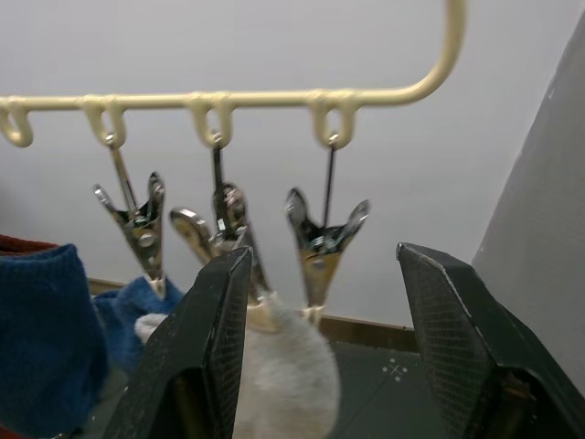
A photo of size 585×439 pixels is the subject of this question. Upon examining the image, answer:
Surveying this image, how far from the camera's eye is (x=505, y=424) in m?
0.063

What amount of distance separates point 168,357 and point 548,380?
64 mm

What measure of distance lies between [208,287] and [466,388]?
0.181ft

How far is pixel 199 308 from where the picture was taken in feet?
0.236

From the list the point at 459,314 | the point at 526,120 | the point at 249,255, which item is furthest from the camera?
the point at 526,120

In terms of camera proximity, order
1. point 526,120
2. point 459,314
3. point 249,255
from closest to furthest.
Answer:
point 459,314
point 249,255
point 526,120

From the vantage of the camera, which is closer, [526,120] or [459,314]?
[459,314]

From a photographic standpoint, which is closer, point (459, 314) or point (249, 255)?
point (459, 314)

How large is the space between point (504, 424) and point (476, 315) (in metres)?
0.019

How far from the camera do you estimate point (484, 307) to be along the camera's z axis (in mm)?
70

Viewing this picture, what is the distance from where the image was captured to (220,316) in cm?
7.1

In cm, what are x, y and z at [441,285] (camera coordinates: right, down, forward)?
(3.3, 1.5, 7.9)

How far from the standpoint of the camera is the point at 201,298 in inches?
2.93

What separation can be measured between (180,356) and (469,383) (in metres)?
0.054

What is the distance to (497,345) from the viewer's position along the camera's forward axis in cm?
6.2

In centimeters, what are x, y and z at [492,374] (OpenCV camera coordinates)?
(3.4, 2.7, 6.1)

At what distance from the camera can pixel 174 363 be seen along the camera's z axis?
6.1 centimetres

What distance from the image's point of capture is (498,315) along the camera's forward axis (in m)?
0.068

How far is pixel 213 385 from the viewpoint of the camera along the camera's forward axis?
0.215 ft

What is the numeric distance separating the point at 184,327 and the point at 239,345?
24 millimetres

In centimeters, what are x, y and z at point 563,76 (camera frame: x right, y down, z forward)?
(49.9, -26.4, 65.4)

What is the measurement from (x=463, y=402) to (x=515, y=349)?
0.016 m
